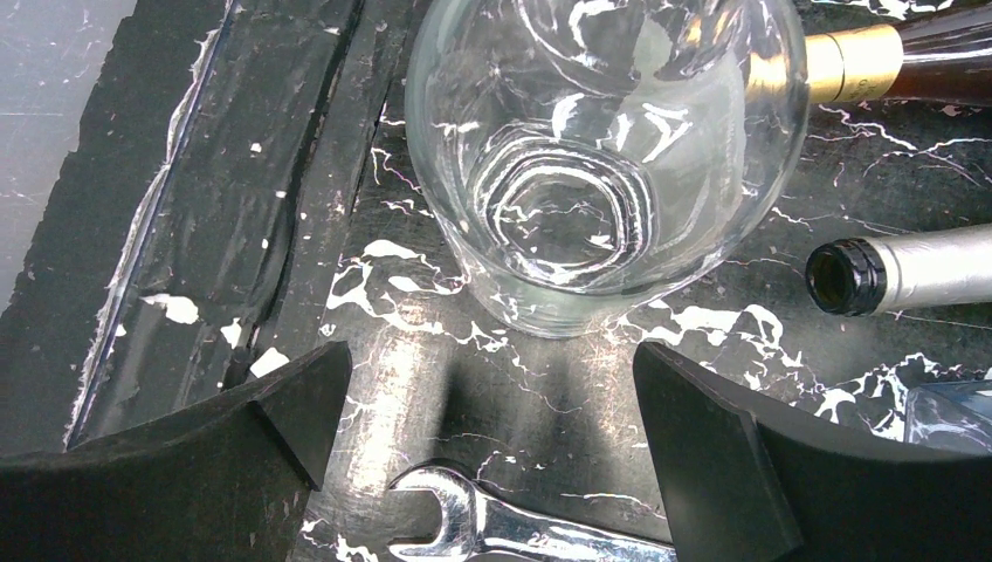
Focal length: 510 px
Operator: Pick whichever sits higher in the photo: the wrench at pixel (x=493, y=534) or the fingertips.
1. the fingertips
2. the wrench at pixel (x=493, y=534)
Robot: 1.
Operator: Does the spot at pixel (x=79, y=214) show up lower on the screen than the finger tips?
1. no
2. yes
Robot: 1.
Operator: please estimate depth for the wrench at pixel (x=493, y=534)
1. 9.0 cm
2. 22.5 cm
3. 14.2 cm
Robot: 2.
